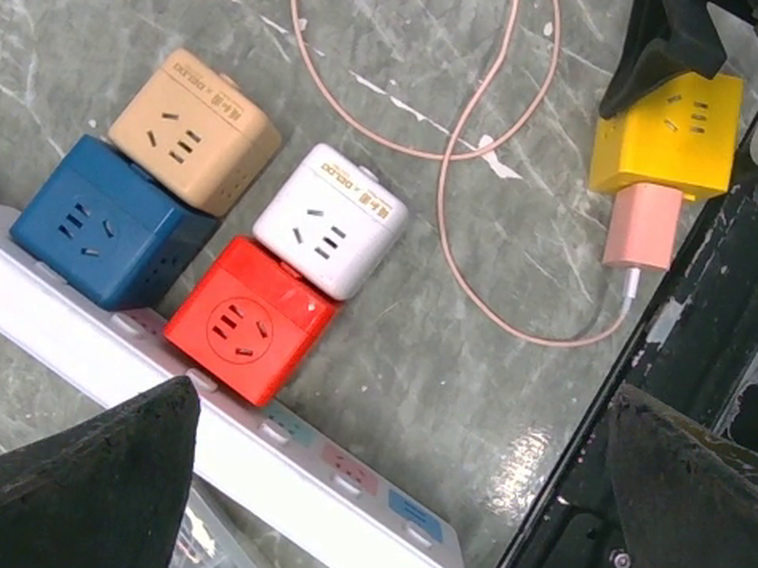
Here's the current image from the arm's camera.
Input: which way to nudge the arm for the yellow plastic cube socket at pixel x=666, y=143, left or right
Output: right
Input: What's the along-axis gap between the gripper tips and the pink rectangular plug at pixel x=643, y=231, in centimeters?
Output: 17.9
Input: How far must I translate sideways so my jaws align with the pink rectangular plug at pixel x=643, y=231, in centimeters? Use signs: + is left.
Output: -11.4
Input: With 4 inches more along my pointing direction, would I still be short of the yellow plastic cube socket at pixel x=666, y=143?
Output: Yes.
